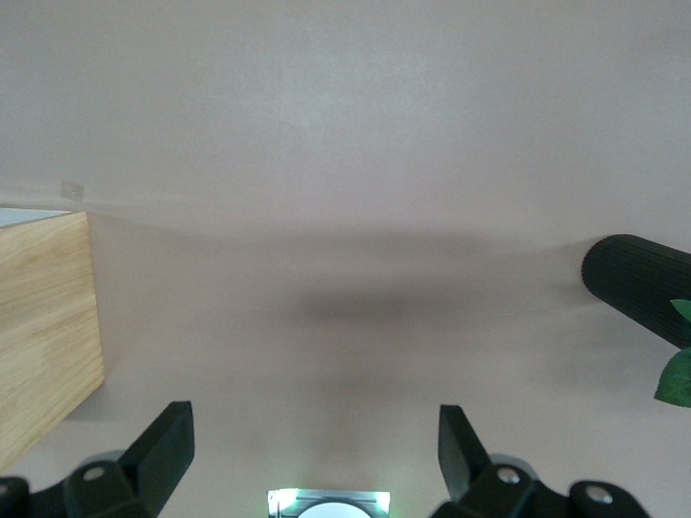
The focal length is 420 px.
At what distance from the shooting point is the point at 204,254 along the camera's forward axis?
0.570 m

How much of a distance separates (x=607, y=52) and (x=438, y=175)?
24.4 centimetres

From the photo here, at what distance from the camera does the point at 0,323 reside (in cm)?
42.8

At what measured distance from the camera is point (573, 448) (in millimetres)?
641

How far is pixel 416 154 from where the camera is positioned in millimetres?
532

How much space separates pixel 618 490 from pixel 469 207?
0.479 meters

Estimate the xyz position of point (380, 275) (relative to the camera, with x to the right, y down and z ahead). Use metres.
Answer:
(0.044, 0.020, 0.574)

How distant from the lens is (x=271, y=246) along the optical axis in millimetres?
566

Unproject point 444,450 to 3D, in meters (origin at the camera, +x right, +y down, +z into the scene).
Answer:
(0.032, 0.063, 0.138)

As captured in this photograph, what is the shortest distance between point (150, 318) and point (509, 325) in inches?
20.11

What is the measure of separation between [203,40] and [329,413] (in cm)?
53.6

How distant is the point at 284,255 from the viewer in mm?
568

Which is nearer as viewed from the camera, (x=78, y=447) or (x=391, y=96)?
(x=391, y=96)

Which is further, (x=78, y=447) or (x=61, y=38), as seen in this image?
(x=78, y=447)

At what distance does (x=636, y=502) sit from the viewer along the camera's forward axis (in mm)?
92

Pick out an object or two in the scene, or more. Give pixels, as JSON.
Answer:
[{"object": "green leaf", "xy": [675, 378]}]

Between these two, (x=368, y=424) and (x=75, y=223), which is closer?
(x=75, y=223)

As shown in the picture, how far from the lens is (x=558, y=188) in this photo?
54.0cm
